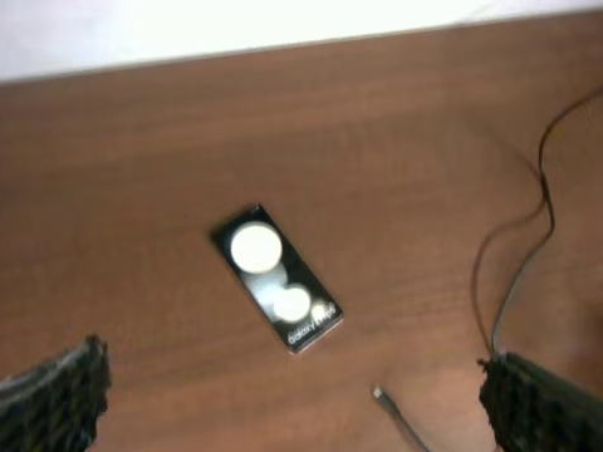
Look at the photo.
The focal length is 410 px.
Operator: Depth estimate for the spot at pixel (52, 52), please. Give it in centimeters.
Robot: 49.9cm
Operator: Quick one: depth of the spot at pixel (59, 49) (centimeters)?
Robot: 49.8cm
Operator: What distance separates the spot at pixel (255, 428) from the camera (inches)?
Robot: 15.3in
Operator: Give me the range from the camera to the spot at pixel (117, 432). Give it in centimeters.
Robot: 38.0cm
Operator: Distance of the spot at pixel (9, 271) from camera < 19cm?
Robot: no
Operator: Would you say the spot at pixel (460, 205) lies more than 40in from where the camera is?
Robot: no
